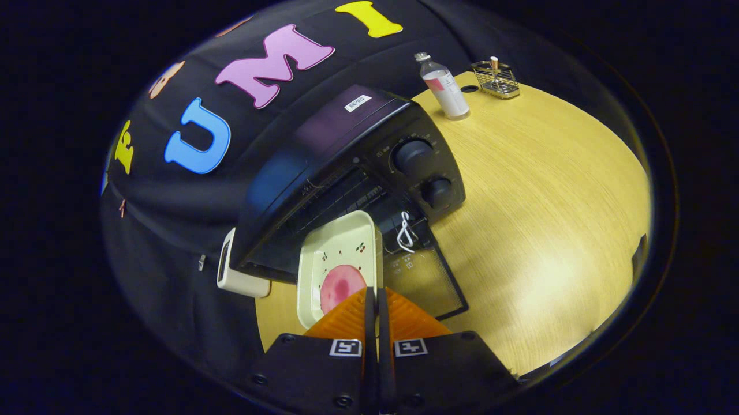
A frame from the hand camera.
<question>Which is the closer of the two, the black toaster oven at x=346, y=144 or the cream tray at x=340, y=248?</question>
<answer>black toaster oven</answer>
<question>Estimate the true distance between the cream tray at x=340, y=248 and the black toaster oven at x=346, y=144. Give it in centimetres. Just the number.</question>
<answer>12.8</answer>
<question>depth from camera for the small white clip at x=404, y=231
Give it in centimetres. Just the number.</question>
<answer>24.2</answer>
<question>How far is point x=467, y=193 from me, looking through this camera? Give it in centimetres. Just the number.</question>
<answer>27.3</answer>
<question>Checking: how far is point x=429, y=196 from my camera right now? Give it in centimetres. Just the number.</question>
<answer>20.2</answer>
